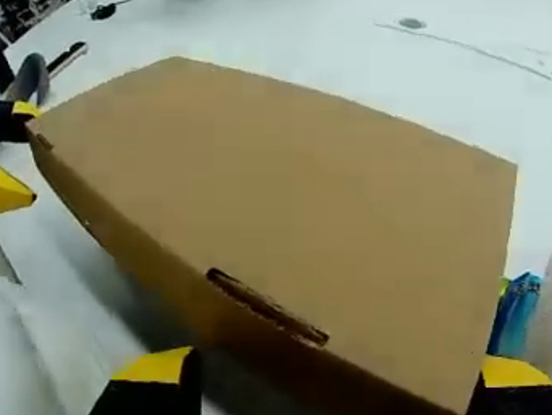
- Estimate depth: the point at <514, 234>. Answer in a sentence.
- The distance between the camera and the point at <514, 234> comes out to 227 mm.
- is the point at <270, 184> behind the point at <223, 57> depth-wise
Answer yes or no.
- No
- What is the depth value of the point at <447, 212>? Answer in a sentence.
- From the lens, the point at <447, 212> is about 116 mm away.
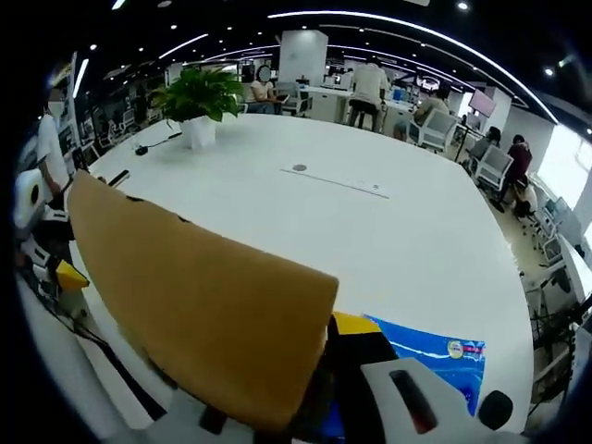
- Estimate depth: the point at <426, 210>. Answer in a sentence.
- The distance between the camera and the point at <426, 210> comes out to 440 mm.
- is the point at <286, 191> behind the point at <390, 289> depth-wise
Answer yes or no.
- Yes
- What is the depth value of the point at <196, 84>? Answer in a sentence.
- From the lens, the point at <196, 84> is about 444 mm away.
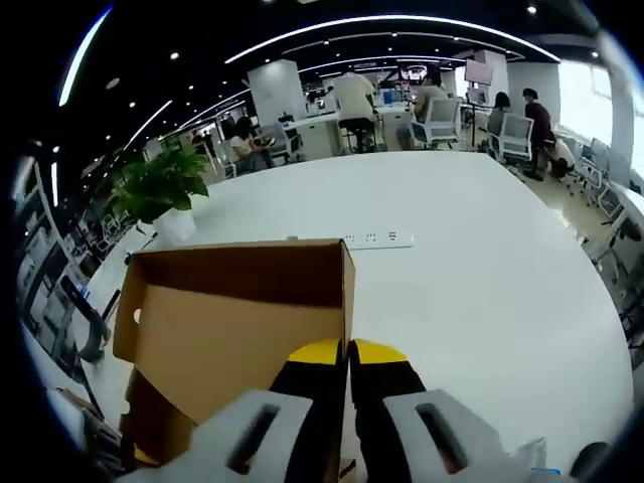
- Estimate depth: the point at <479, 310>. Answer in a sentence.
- The distance between the camera and the point at <479, 310> comes out to 244 mm.
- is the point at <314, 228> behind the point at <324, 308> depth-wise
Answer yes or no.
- Yes
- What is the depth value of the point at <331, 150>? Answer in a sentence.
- From the lens, the point at <331, 150> is about 2863 mm away.
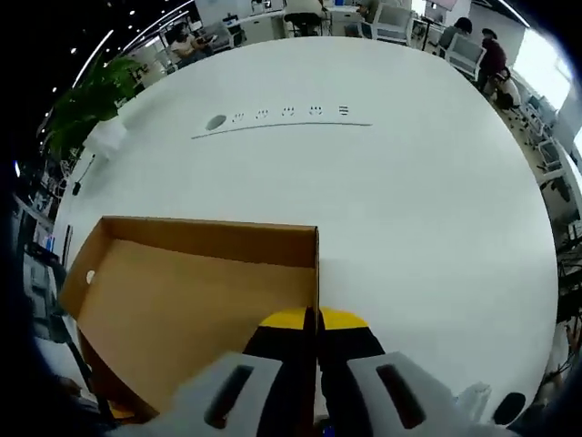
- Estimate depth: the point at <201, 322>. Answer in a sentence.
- The distance between the camera and the point at <201, 322> comes out to 134 mm.
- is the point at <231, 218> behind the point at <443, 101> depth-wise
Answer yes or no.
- No
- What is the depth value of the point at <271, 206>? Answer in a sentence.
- From the lens, the point at <271, 206> is about 202 mm away.
